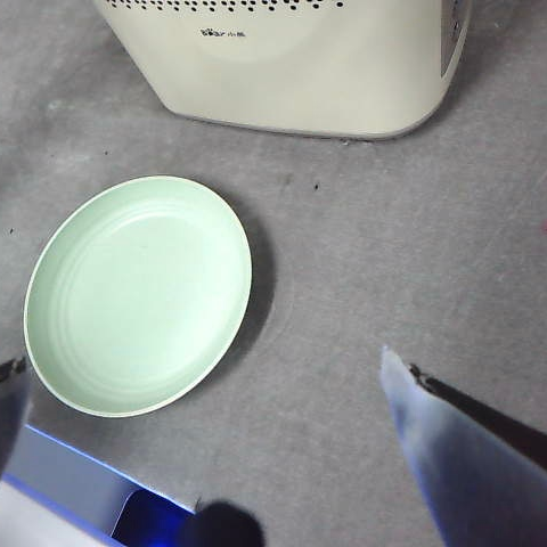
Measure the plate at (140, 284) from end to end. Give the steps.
Actual size ≈ 19.5 cm
Edge pixels: (47, 386), (227, 206)
Apparent size = √((227 − 47)² + (386 − 206)²) = 255 px
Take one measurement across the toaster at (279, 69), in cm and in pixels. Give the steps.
Actual size ≈ 23.5 cm
Edge pixels: (139, 69), (455, 69)
Apparent size = 455 − 139 = 316 px
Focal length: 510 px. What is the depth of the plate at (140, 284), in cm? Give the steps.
Distance = focal length × actual size ÷ apparent size = 510 × 19.5 ÷ 255 = 39.0 cm
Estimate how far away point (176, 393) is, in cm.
35.5
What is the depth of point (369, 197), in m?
0.383
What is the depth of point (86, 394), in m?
0.389
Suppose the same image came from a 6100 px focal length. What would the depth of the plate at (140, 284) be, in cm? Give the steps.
Distance = focal length × actual size ÷ apparent size = 6100 × 19.5 ÷ 255 = 466.5 cm
